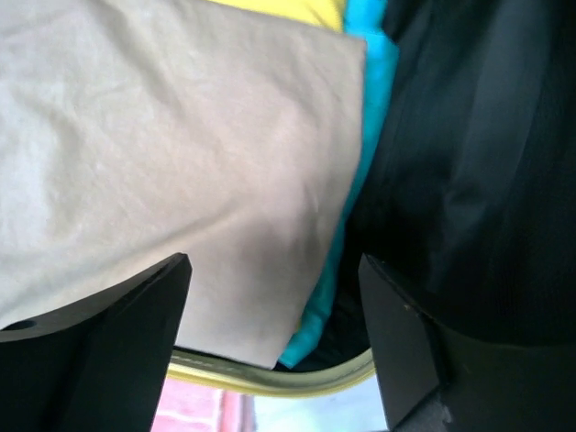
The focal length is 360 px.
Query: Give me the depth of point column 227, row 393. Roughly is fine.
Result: Point column 227, row 393 sits about 0.35m away.
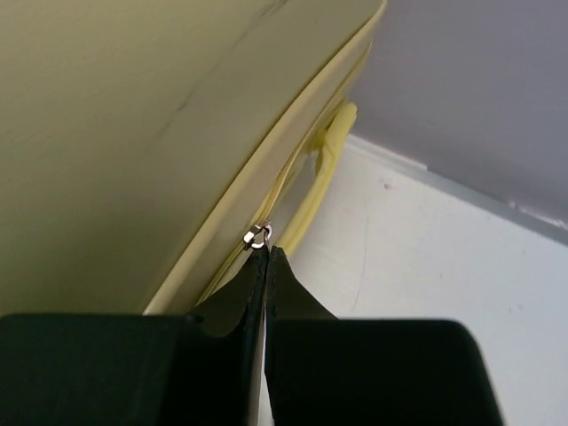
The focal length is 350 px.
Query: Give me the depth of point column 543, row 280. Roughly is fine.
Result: Point column 543, row 280 sits about 0.29m away.
